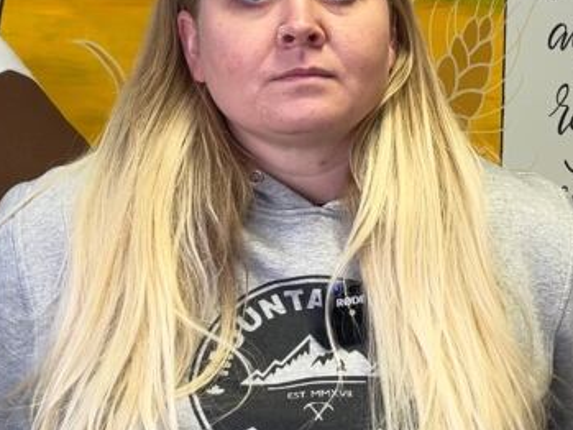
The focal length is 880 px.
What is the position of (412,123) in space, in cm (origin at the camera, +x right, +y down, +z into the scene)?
(13, -9, 90)

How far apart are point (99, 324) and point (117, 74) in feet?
1.94

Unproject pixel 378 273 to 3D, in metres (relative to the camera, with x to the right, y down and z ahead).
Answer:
(0.09, 0.06, 0.85)

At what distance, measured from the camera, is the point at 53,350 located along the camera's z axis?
2.73 ft

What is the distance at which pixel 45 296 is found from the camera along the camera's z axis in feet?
2.79

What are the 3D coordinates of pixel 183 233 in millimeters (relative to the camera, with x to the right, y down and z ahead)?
(-95, 17, 843)

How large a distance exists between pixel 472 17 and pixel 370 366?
0.80 m

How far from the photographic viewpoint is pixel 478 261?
2.81 ft

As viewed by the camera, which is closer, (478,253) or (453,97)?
(478,253)

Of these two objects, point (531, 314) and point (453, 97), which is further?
point (453, 97)

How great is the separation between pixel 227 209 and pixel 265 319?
110 mm

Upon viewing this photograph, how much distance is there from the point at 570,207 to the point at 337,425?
14.0 inches

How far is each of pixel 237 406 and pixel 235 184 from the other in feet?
0.69

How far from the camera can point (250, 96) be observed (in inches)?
31.7

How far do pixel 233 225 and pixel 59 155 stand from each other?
0.33 m

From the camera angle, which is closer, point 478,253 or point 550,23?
point 478,253

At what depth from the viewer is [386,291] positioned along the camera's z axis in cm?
84

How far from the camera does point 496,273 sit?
876 mm

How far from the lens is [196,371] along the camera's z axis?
0.83 m

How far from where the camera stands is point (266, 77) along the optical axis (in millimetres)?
798

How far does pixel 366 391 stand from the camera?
829 mm
